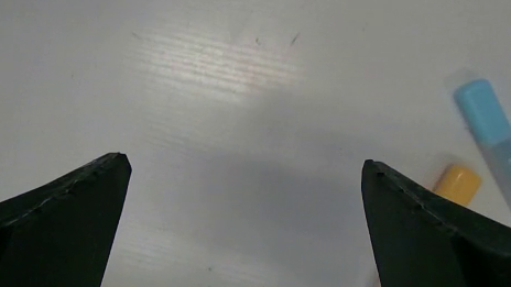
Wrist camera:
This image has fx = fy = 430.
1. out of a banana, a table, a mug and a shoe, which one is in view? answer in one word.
table
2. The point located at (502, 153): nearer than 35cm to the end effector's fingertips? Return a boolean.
True
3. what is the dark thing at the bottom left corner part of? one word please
gripper
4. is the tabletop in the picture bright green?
no, it's greyish white
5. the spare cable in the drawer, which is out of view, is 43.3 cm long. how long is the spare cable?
the spare cable is 43.3 cm long.
